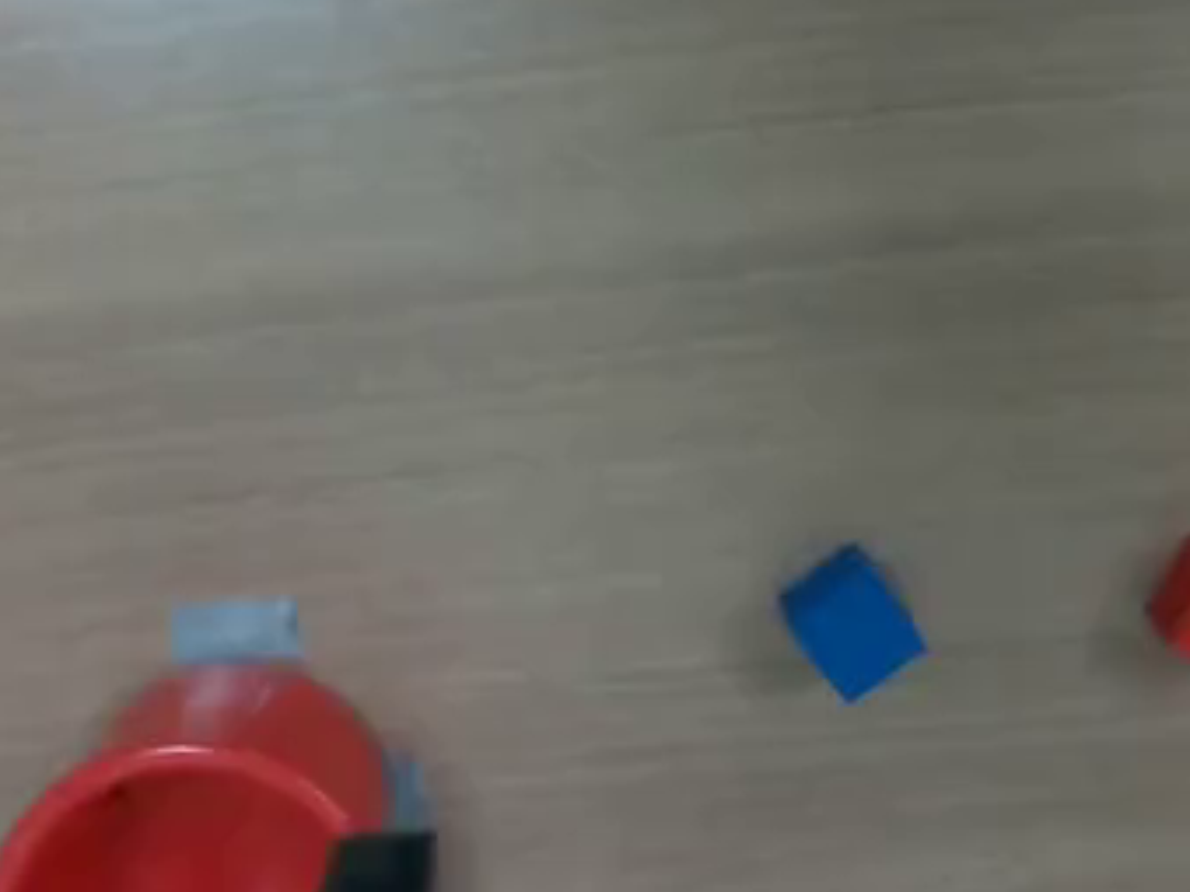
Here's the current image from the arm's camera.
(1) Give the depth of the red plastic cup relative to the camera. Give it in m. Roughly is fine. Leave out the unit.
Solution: 0.56
